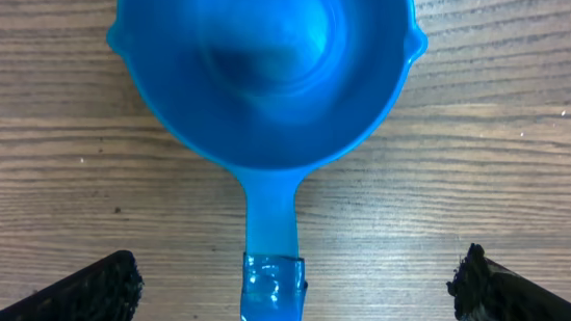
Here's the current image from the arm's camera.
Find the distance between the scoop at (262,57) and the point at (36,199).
Approximately 5.7 in.
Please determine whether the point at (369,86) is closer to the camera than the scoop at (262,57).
Yep.
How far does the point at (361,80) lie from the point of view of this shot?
The depth is 5.1 in.
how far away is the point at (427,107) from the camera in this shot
Around 5.9 in.
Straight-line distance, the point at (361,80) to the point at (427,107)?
I'd say 1.6 in.
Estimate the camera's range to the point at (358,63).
I'd estimate 5.3 in.
